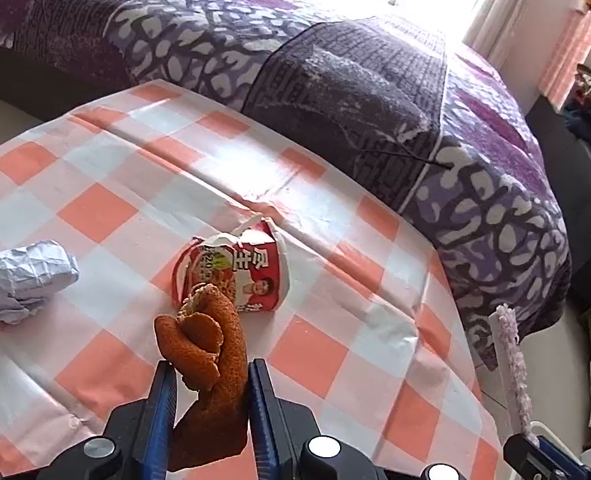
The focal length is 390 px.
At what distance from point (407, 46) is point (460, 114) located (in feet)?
1.132

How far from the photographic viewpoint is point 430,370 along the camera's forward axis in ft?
1.116

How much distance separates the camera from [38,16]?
0.561 meters

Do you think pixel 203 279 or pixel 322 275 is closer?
pixel 203 279

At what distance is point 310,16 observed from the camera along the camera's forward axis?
69.1 centimetres

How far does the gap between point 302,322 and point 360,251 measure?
0.114m

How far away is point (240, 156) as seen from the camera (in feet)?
1.448

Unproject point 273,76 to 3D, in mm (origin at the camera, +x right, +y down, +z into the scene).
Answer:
(-22, -229, 518)

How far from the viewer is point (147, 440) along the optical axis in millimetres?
71

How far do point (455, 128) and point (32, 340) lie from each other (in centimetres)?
60.6

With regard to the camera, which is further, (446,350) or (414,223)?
(414,223)

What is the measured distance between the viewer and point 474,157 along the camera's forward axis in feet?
1.673

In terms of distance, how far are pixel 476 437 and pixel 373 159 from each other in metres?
0.361

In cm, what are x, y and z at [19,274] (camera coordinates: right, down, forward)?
(-18.0, 2.0, 21.2)

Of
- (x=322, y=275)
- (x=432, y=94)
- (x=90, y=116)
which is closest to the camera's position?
(x=322, y=275)

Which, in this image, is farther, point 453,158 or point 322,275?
point 453,158

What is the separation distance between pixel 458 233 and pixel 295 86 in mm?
297

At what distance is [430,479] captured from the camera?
0.212 feet

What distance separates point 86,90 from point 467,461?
79.5 cm

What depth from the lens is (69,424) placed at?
8.00 inches

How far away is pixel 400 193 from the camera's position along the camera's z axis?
52.3 centimetres

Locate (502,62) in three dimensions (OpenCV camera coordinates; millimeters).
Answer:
(1271, -1044, 1917)

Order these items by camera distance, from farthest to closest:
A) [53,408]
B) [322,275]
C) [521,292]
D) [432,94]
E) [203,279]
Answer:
[432,94] → [521,292] → [322,275] → [203,279] → [53,408]
